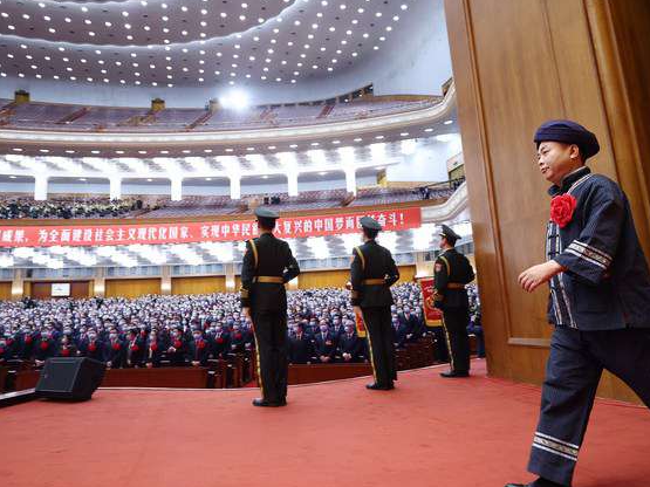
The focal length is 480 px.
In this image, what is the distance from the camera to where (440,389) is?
3.60 metres

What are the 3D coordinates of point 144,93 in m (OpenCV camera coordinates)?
(-10.34, -8.66, 26.87)

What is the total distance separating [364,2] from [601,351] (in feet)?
69.6

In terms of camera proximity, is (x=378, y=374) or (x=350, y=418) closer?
(x=350, y=418)

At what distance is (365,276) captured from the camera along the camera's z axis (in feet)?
12.9

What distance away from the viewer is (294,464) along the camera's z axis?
6.48 feet

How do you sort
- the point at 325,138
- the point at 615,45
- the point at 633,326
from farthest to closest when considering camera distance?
the point at 325,138, the point at 615,45, the point at 633,326

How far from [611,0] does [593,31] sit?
0.22 m

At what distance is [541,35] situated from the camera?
3215 millimetres

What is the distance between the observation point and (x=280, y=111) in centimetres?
2626

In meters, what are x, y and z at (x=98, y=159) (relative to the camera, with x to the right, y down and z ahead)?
(-11.29, -4.22, 23.58)

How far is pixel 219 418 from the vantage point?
292cm

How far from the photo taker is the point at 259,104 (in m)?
27.7

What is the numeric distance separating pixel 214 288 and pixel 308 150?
8029 millimetres

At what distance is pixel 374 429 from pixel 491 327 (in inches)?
72.7

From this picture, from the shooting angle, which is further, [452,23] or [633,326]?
[452,23]

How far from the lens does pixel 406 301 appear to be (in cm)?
1112

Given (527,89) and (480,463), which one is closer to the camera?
(480,463)

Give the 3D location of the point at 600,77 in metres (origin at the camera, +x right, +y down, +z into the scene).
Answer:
(1.62, -0.98, 2.80)

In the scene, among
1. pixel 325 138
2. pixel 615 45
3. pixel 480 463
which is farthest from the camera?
pixel 325 138

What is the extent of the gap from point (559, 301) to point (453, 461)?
30.2 inches

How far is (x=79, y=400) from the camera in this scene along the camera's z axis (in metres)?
3.68

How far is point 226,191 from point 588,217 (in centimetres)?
2752
